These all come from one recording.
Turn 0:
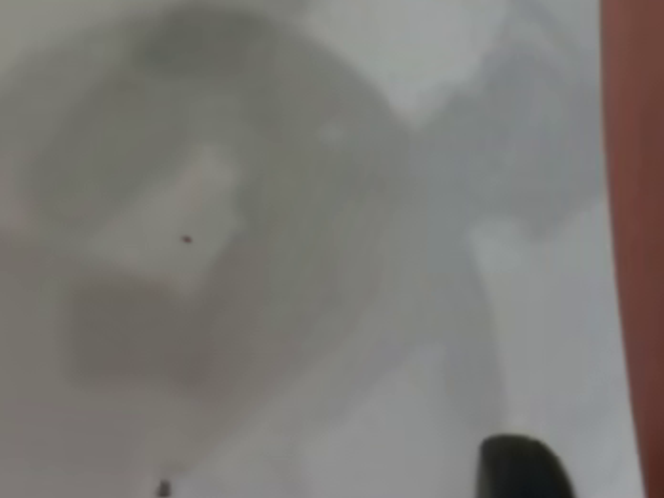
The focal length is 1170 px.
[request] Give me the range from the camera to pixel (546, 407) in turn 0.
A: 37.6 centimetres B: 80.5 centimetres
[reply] A: 37.6 centimetres
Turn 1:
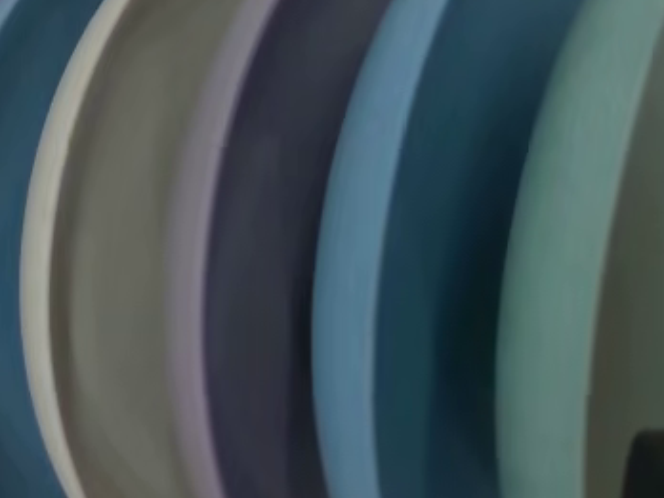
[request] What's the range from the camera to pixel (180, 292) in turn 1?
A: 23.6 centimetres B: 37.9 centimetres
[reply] A: 23.6 centimetres
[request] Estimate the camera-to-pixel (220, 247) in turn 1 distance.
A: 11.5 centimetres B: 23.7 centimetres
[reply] B: 23.7 centimetres
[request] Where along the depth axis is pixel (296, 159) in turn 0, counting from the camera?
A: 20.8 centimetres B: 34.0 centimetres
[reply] B: 34.0 centimetres
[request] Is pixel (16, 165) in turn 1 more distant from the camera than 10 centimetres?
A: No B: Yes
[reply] B: Yes
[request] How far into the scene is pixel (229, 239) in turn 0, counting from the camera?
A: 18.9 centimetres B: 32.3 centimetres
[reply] B: 32.3 centimetres
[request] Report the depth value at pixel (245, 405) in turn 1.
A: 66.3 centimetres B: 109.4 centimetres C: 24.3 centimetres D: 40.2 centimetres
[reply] C: 24.3 centimetres
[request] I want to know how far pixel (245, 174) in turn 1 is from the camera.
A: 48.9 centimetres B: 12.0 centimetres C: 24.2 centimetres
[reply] C: 24.2 centimetres
